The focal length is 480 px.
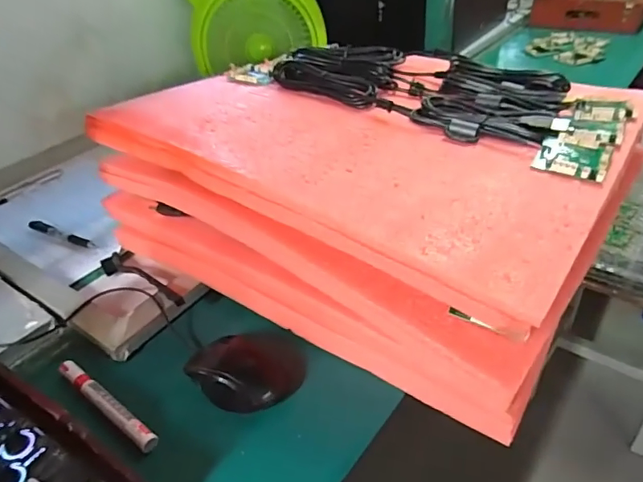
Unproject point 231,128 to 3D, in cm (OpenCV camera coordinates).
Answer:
(-9.2, -11.5, 50.5)

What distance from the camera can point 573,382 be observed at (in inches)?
48.36

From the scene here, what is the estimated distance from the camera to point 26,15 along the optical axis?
2.565ft

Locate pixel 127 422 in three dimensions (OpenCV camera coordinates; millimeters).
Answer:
(-164, 154, 403)

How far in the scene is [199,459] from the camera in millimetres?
385

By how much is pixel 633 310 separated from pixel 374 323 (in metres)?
1.348

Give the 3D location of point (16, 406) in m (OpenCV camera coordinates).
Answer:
(-0.232, 0.126, 0.362)

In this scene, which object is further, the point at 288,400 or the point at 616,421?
the point at 616,421

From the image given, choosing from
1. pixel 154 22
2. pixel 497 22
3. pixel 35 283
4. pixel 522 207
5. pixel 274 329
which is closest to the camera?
pixel 522 207

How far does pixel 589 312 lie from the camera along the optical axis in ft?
4.378

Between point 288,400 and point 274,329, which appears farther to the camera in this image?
point 274,329

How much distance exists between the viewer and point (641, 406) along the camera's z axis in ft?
3.621

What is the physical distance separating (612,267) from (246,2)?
78.6 cm

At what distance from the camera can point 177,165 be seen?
464 mm

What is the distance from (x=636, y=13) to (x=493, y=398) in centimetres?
120.1

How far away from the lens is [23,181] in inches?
31.56

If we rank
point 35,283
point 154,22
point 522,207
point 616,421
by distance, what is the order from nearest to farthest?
1. point 522,207
2. point 35,283
3. point 154,22
4. point 616,421

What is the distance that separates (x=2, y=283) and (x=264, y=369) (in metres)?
0.358

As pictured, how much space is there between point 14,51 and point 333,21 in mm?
624

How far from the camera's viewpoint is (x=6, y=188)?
789 millimetres

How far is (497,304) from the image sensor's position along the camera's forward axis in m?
0.322

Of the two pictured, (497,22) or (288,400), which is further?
(497,22)

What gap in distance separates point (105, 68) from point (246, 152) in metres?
0.602
